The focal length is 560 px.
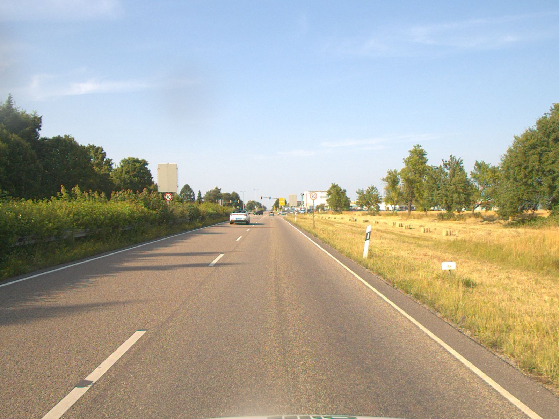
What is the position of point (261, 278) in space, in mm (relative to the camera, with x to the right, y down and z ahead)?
(-396, 1454, 12411)

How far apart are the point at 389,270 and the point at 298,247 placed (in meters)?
8.30

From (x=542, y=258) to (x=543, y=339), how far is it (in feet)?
31.6

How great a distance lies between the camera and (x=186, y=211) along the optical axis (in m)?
40.5

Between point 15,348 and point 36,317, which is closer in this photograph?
point 15,348

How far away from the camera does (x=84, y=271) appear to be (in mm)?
13476

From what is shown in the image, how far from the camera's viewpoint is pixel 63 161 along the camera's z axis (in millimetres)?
68247

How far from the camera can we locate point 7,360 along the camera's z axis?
5574 millimetres

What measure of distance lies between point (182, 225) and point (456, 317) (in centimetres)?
3206

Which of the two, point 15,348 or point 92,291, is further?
point 92,291

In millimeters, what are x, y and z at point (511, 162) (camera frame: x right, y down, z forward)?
(18100, -3467, 43981)

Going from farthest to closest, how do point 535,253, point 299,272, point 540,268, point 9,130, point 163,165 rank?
1. point 9,130
2. point 163,165
3. point 535,253
4. point 540,268
5. point 299,272

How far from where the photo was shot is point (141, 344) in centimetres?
637

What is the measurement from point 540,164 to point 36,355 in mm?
44412

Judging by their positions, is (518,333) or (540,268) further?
(540,268)

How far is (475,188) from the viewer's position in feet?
258

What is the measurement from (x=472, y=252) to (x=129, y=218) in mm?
14320

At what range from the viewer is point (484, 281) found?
41.4 ft

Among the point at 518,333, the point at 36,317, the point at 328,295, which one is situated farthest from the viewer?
the point at 328,295

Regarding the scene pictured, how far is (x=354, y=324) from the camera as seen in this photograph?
7559 millimetres

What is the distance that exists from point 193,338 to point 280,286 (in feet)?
14.7

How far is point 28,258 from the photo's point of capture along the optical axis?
14379mm

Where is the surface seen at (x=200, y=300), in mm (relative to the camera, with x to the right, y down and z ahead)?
(-1332, 1445, 9461)
